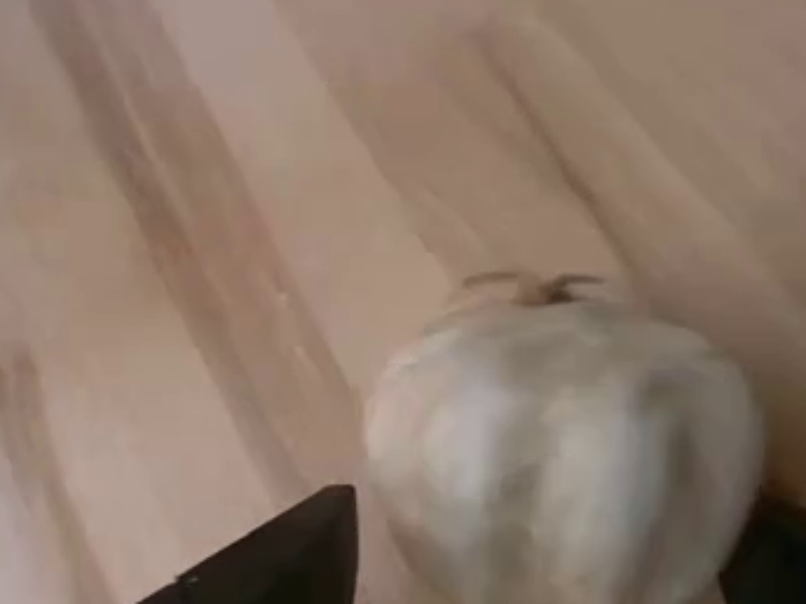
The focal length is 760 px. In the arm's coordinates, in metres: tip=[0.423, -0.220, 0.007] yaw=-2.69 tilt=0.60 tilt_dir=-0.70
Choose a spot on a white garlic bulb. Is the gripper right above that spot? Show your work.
White garlic bulb: at (568, 429)
Going straight down, the gripper lands at: (537, 533)
Gap right in the image ≈ 0.008 m
Gap up in the image ≈ 0.010 m
Image right, in the arm's axes = (cos(yaw), sin(yaw)) = (cos(-2.69), sin(-2.69)) = (-0.900, -0.436)
Image up, in the arm's axes = (-sin(yaw), cos(yaw)) = (0.436, -0.900)
Move = gap right · image right + gap up · image up = 0.008 · (-0.900, -0.436) + 0.010 · (0.436, -0.900) = (-0.003, -0.012) m
Target = tip + move = (0.423, -0.220) + (-0.003, -0.012) = (0.420, -0.232) m
Distance to move = √((-0.003)² + (-0.012)²) = 0.012 m
Lined up (within 0.02 m)? 0.012 < 0.02, so yes
